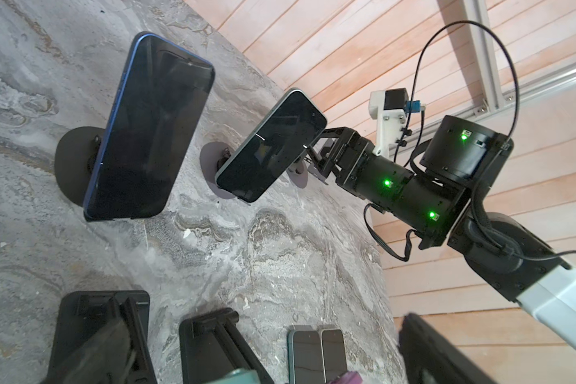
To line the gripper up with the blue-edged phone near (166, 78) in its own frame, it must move 2.1 inches up.
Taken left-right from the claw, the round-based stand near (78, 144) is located 6.9 inches left.
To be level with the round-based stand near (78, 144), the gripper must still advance 7.1 inches.
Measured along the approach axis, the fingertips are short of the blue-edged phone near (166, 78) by 5.9 inches.
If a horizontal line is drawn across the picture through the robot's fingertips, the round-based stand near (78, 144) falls above it.
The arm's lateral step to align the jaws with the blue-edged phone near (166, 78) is 2.9 inches left.
